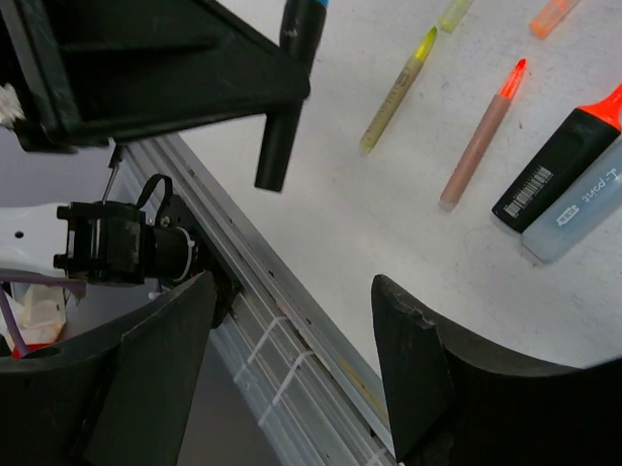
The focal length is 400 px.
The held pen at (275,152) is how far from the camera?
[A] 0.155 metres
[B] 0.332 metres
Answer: [A] 0.155 metres
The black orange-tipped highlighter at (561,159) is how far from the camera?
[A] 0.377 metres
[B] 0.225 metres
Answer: [B] 0.225 metres
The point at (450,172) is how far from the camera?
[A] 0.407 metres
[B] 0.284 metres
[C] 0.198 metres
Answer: [B] 0.284 metres
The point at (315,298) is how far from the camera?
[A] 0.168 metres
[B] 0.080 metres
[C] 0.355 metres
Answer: [C] 0.355 metres
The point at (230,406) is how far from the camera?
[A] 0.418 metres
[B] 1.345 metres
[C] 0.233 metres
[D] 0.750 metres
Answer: [A] 0.418 metres
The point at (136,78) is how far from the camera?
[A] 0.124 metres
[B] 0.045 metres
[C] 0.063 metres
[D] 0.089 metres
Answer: [A] 0.124 metres
